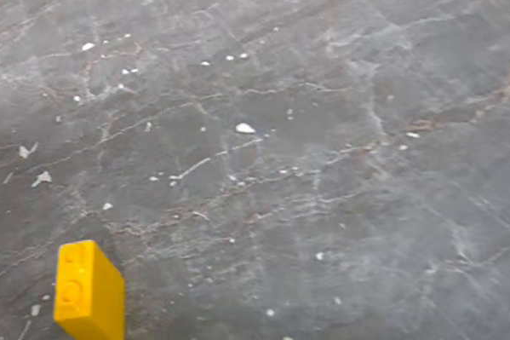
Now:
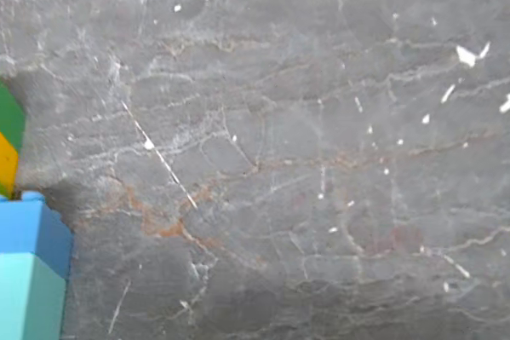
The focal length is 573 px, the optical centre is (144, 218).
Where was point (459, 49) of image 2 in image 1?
[21, 148]
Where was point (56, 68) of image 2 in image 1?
out of view
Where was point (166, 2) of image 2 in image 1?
out of view
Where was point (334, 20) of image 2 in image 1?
out of view
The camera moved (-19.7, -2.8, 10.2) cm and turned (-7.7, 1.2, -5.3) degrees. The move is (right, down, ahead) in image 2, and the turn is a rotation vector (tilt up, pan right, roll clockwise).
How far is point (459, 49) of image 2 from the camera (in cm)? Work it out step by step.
Match in image 1: (21, 148)
Lens distortion: small, but non-square pixels can throw off triangulation
Depth by eye ≈ 22.4 cm
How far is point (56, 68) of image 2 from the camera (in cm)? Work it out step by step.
Match in image 1: out of view, so can't triangulate
Depth by eye ≈ 27.5 cm
